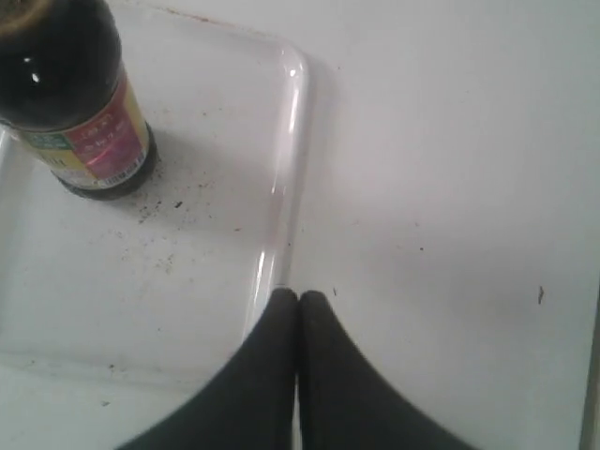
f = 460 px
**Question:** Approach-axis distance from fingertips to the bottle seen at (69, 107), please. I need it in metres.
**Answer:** approx. 0.083 metres

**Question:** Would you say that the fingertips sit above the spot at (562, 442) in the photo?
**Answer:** yep

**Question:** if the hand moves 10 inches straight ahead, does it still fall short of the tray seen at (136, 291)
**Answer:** nope

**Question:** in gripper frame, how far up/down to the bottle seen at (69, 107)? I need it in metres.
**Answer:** up: 0.044 metres

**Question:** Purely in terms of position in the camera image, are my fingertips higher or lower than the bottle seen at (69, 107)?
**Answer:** lower

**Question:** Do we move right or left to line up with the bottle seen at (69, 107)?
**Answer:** left

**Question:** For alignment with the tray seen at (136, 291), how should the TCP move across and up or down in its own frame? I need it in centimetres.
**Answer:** left: 10.7 centimetres / down: 9.2 centimetres

